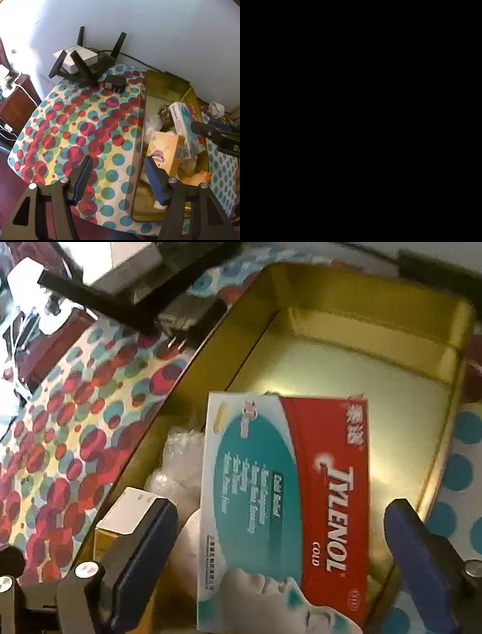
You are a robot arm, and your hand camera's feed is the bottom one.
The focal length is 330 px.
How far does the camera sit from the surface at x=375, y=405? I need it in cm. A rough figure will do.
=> 20 centimetres.
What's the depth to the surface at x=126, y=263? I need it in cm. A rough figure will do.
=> 28 centimetres.
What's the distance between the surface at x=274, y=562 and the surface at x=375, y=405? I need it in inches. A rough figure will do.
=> 5 inches.
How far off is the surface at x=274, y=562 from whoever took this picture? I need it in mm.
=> 119 millimetres.
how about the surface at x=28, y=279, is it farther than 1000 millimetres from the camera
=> No.
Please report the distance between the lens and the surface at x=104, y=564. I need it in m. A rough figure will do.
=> 0.08 metres.
